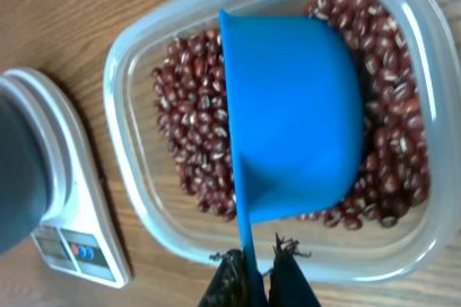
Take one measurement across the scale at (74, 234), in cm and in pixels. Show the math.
Real size ≈ 21.8 cm
Edges: (21, 69), (88, 279)
Apparent size = √((88 - 21)² + (279 - 69)²) = 220 px
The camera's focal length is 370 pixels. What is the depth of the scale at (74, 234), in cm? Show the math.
Depth = focal length · real size / apparent size = 370 · 21.8 / 220 = 36.7 cm
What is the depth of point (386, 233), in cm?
14.7
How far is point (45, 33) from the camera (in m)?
0.331
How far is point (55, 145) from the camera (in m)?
0.308
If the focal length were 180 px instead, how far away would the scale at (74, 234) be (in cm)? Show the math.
Depth = focal length · real size / apparent size = 180 · 21.8 / 220 = 17.8 cm
